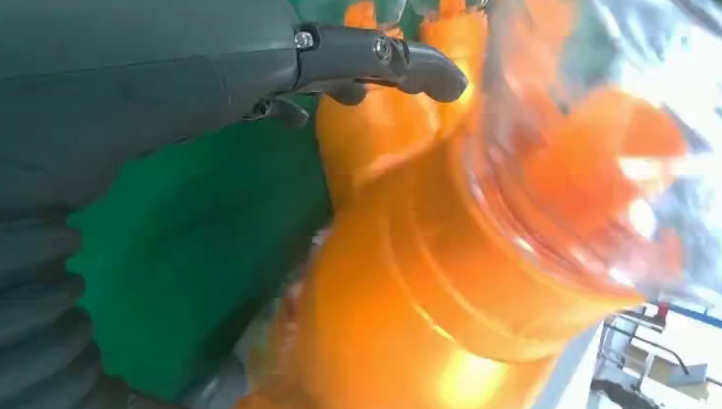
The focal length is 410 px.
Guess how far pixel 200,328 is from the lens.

9.9 in

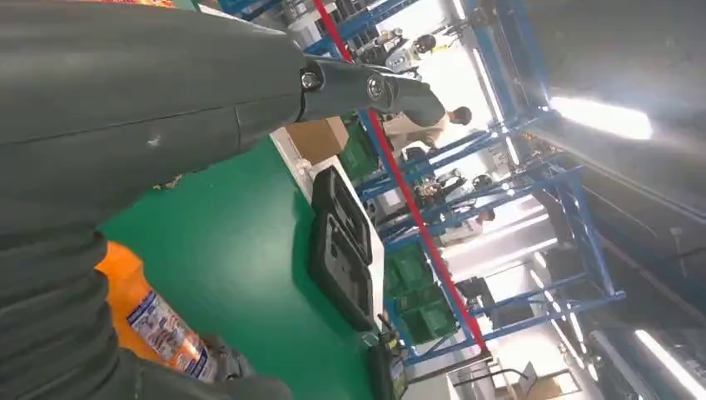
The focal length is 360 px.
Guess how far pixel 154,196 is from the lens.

17.0 in

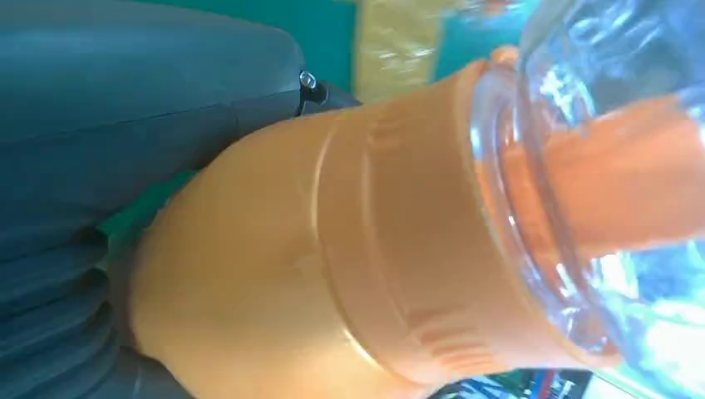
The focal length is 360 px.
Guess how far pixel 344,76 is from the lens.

13.0 in

